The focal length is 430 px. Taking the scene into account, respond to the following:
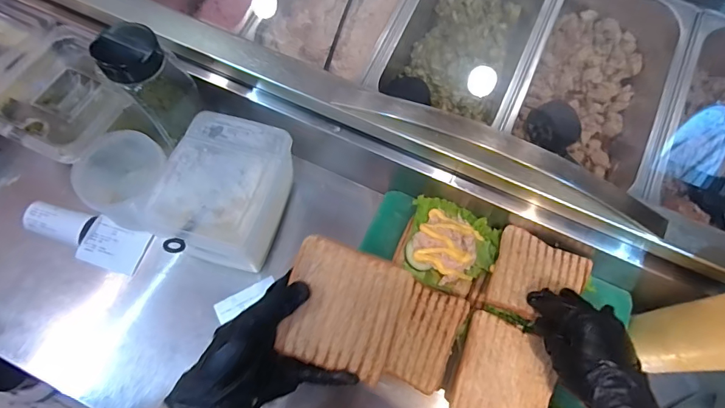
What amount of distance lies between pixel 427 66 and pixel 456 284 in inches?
12.17

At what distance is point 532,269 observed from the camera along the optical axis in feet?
1.560

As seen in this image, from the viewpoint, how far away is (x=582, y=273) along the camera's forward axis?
482 millimetres

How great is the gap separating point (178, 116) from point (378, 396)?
0.405 m

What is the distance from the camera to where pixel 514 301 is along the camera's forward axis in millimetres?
456

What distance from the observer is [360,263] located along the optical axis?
0.381 meters

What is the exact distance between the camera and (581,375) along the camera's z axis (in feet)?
1.193

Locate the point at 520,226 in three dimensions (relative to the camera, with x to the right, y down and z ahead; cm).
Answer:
(18.9, 2.6, 50.9)

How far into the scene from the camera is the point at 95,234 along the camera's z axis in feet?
1.816

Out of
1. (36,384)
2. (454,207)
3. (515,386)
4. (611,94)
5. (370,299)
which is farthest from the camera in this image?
(36,384)

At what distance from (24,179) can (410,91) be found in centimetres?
56.7

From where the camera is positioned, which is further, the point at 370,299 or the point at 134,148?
the point at 134,148

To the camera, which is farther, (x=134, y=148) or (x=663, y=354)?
(x=134, y=148)

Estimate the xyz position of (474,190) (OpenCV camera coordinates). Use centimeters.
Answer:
(13.9, -1.6, 53.1)

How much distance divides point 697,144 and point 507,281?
327 millimetres

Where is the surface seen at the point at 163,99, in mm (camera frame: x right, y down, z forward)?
(-236, -123, 506)

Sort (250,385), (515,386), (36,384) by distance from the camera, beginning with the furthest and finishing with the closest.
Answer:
1. (36,384)
2. (515,386)
3. (250,385)

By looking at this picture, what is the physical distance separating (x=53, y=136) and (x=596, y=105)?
2.328 ft

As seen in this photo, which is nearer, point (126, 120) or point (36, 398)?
point (126, 120)

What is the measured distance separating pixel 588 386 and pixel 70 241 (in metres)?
0.593

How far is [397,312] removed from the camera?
37.2 cm

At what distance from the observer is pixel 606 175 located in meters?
0.547

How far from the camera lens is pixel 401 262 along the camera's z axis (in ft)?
1.678
